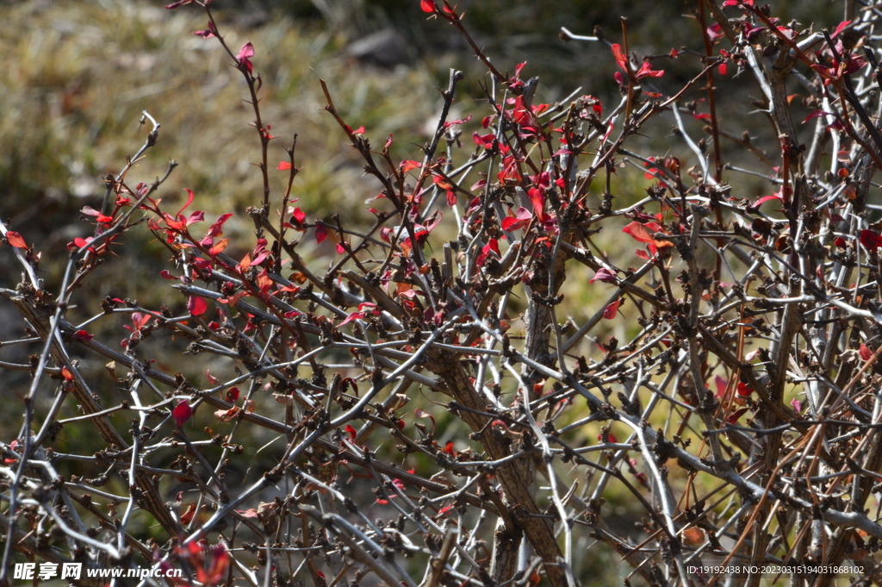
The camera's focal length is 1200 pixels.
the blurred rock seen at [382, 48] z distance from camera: 3.14 m
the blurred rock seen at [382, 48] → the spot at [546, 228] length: 1.69 m
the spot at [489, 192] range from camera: 1.62 m
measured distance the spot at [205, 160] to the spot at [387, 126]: 0.43 m
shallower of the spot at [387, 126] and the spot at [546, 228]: the spot at [546, 228]
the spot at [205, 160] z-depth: 2.69 m
